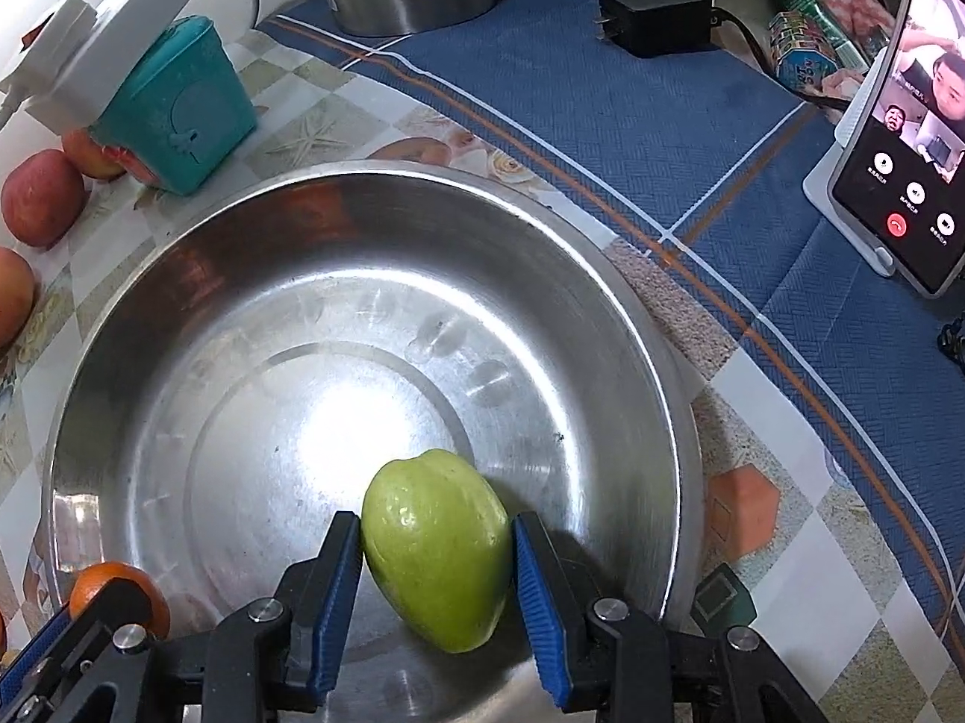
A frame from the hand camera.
Side to side, the width of the green mango at <435, 525> is about 3.7cm.
From where the picture was taken, the steel bowl at <365, 313> is about 16.8cm away.
The distance between the camera and the green mango at <435, 525> comes out to 10.6cm.
